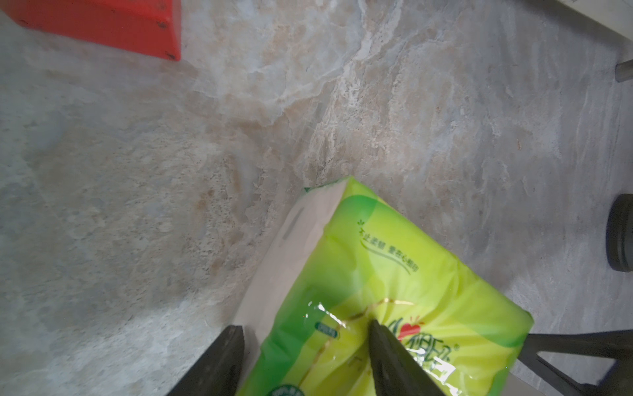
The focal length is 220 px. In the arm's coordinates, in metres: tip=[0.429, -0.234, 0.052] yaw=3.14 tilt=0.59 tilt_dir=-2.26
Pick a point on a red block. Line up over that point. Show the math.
Red block: at (133, 25)
Where the gripper would land: (309, 331)
Error right in the image ≈ -0.063 m
Error up in the image ≈ 0.113 m
Image right, in the arm's axes = (cos(yaw), sin(yaw)) = (cos(3.14), sin(3.14)) = (-1.000, 0.002)
Image up, in the arm's axes = (-sin(yaw), cos(yaw)) = (-0.002, -1.000)
Move = error right × image right + error up × image up = -0.063 × (-1.000, 0.002) + 0.113 × (-0.002, -1.000) = (0.063, -0.113) m
Target = tip + move = (0.429, -0.234) + (0.063, -0.113) = (0.492, -0.347) m
Distance to move = √(0.063² + (-0.113)²) = 0.129 m
Lined up before moving (within 0.02 m)? 0.129 ≥ 0.02, so no
